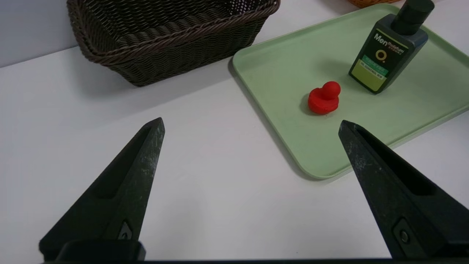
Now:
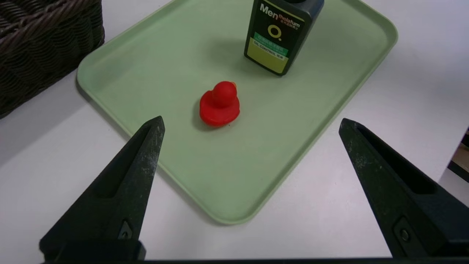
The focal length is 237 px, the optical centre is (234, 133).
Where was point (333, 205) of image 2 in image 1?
hidden
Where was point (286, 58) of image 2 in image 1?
[385, 78]
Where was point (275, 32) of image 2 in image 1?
[381, 55]
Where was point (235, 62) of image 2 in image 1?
[340, 77]
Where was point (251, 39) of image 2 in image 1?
[359, 60]
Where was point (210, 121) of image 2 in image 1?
[316, 107]
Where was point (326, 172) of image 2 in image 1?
hidden
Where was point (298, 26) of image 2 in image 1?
[402, 52]
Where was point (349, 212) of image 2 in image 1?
hidden
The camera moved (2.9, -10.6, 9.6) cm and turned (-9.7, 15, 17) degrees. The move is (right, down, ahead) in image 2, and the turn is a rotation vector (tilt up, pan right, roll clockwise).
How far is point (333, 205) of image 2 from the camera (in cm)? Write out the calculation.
Match in image 1: hidden, so can't triangulate
Estimated depth ≈ 25.5 cm
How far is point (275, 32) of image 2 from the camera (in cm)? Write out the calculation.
Match in image 1: (381, 55)
Lens distortion: small
Corrected for the turn = (381, 55) rotated by (9.7, -15, -17) degrees = (282, -12)
Disparity in y = -12 − 32 = -44 px
Pixels from centre = -12 − 133 = -145 px
Depth = (focal length × move down − pixels from centre × move ahead) / disparity = (237 × (-10.6) − (-145) × 9.6) / (-44) = (-2512.2 − (-1392)) / (-44) = -1120.2 / (-44) = 25.5 cm
